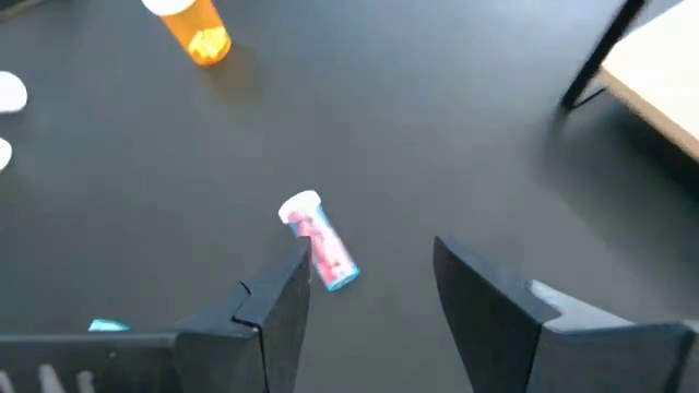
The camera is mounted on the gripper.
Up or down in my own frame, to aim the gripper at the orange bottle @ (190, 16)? Go up.
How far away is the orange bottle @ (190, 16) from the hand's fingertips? The gap is 274mm.
